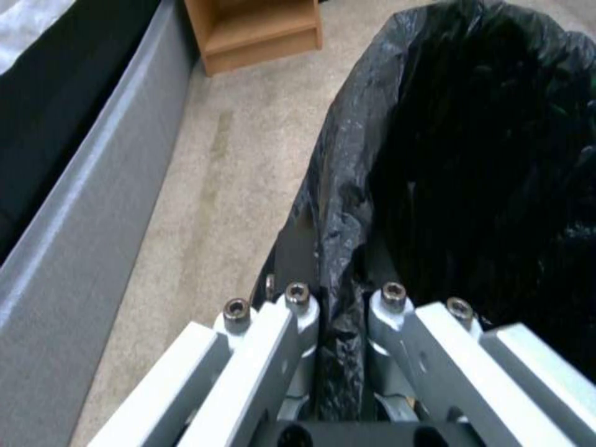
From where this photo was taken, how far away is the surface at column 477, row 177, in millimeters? 190
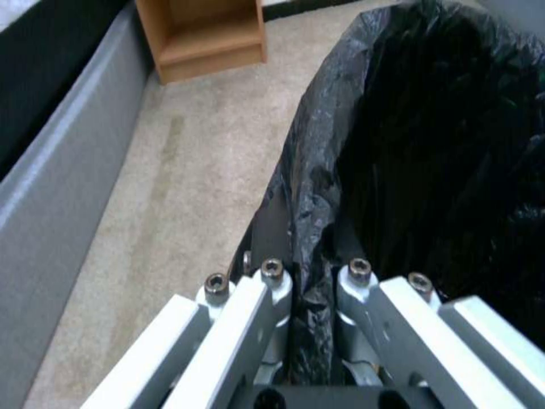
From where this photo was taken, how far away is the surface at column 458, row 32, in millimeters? 152
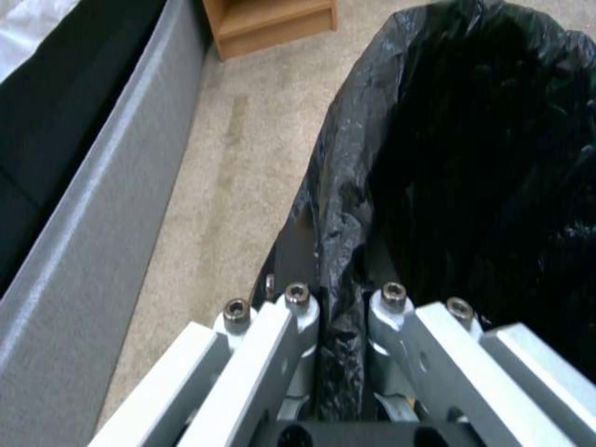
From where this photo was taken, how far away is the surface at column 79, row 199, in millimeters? 471
